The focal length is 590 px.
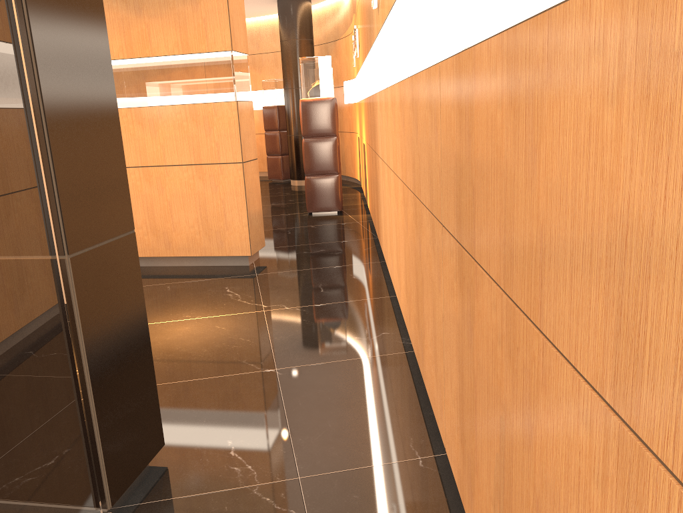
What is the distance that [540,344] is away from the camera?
1008 mm

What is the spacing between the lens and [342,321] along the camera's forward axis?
3.82 m

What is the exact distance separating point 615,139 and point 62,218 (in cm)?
158

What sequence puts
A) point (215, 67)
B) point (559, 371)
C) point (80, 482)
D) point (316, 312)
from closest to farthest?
point (559, 371) < point (80, 482) < point (316, 312) < point (215, 67)

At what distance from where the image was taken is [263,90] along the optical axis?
11813 millimetres

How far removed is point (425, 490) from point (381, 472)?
0.19 meters

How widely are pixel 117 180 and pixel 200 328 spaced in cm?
193

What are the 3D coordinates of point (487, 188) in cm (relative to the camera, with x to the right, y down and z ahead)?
(33, -15, 131)

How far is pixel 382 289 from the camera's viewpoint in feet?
14.6

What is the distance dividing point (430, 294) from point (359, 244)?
12.1 ft

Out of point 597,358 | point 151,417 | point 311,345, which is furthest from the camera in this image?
point 311,345

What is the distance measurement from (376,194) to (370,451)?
3.57 m

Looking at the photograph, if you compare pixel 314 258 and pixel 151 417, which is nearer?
pixel 151 417

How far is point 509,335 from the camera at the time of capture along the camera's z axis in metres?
1.20

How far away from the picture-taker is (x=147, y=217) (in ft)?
17.7

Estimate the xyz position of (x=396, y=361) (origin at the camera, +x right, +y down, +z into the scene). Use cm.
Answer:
(29, 56, 317)

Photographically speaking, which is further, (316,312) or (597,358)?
(316,312)

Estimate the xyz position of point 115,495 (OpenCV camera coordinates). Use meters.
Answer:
(-0.78, 0.82, 2.03)

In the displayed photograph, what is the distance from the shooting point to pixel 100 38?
6.46ft

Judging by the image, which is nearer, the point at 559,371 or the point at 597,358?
the point at 597,358

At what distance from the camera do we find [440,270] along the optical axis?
2039 millimetres

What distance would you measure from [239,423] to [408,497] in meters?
0.90

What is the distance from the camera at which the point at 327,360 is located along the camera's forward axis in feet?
10.6
